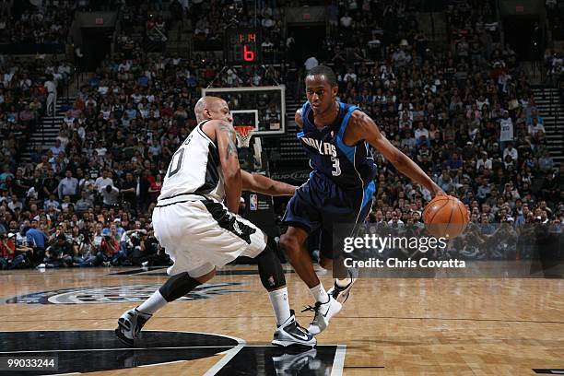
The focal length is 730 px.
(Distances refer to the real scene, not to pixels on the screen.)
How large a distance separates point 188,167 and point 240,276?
705 centimetres

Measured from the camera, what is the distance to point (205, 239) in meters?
4.53

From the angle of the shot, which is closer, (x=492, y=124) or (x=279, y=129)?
(x=279, y=129)

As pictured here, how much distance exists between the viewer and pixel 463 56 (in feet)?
69.5

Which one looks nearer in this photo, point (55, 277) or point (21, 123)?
point (55, 277)

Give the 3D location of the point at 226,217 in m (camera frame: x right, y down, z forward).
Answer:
(-0.35, 0.18, 4.60)

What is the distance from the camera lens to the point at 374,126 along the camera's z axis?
16.5ft

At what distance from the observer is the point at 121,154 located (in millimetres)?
18422

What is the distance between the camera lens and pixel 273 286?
4828 mm

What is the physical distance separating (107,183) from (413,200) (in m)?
7.26

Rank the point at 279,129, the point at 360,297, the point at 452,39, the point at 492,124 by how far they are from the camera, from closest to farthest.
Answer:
1. the point at 360,297
2. the point at 279,129
3. the point at 492,124
4. the point at 452,39

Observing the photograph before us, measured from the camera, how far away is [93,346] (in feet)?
15.9

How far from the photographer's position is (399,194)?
14.7 m

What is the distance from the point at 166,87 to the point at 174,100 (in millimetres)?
1047

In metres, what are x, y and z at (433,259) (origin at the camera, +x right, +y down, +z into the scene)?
(2.52, 1.19, 12.10)

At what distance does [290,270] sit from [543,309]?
6278mm

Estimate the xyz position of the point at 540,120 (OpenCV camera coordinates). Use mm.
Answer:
(6459, -1692, 18156)

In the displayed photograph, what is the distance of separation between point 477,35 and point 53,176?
42.7 ft

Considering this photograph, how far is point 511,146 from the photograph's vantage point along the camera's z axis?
17.0 m

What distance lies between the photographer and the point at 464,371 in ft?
13.1

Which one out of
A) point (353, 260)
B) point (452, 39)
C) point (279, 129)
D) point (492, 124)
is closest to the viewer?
point (353, 260)

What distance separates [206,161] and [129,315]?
119 cm
